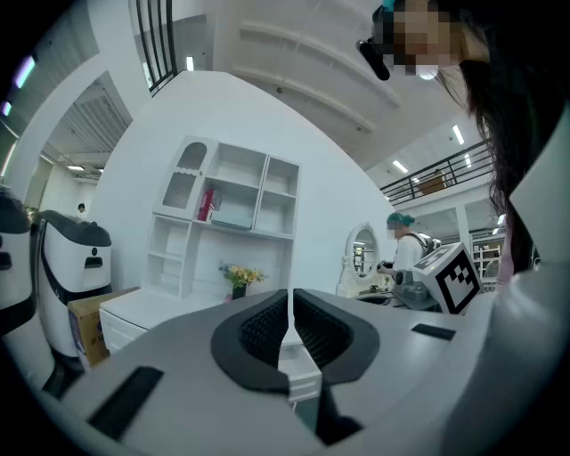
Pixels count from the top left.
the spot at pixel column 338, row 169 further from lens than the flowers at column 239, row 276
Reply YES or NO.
YES
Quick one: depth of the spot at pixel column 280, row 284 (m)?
1.033 meters
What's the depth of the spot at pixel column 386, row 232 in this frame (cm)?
179.2 centimeters
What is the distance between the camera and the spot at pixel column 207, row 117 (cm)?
108.0 centimeters
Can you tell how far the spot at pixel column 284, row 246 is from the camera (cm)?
112.3 centimeters
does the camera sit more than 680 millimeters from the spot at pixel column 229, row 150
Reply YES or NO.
YES
